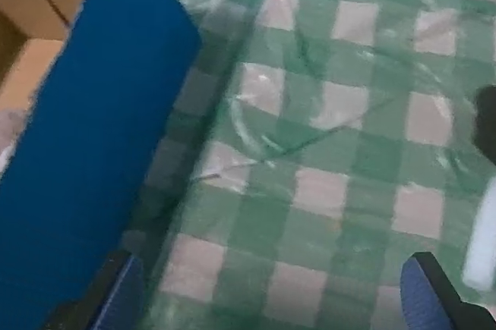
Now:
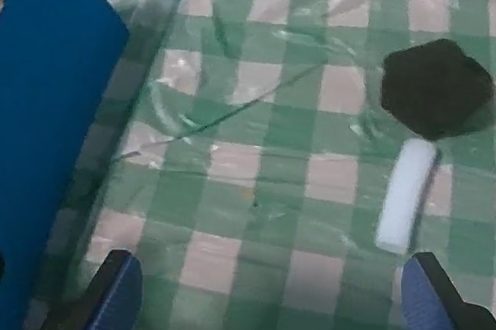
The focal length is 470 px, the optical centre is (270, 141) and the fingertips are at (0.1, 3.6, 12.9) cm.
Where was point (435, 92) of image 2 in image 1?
out of view
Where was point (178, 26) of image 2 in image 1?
[258, 38]
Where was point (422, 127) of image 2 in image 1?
out of view
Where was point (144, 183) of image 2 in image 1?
[225, 209]
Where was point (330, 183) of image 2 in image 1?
[417, 217]
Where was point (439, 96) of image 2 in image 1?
out of view
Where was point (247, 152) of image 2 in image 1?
[333, 180]
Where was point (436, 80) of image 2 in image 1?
out of view
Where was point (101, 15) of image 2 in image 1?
[175, 20]
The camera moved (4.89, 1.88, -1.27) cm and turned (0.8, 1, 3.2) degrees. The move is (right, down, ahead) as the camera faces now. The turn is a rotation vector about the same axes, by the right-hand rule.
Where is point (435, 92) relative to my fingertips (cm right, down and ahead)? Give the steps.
Match in image 1: out of view, so can't triangulate
Depth ≈ 25.5 cm
Right of the camera ≈ 9.4 cm
Down from the camera ≈ -2.8 cm
From the fingertips = (right, down, depth) − fingertips = (9.4, -2.8, 25.5) − (0.1, 3.6, 12.9) = (9.3, -6.4, 12.6) cm
Between the fingers? no
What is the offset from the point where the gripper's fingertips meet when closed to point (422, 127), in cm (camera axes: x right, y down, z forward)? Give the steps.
Match in image 1: out of view, so can't triangulate
Depth ≈ 27.3 cm
Right of the camera ≈ 9.2 cm
Down from the camera ≈ -0.9 cm
From the fingertips = (right, down, depth) − fingertips = (9.2, -0.9, 27.3) − (0.1, 3.6, 12.9) = (9.1, -4.5, 14.4) cm
Between the fingers? no
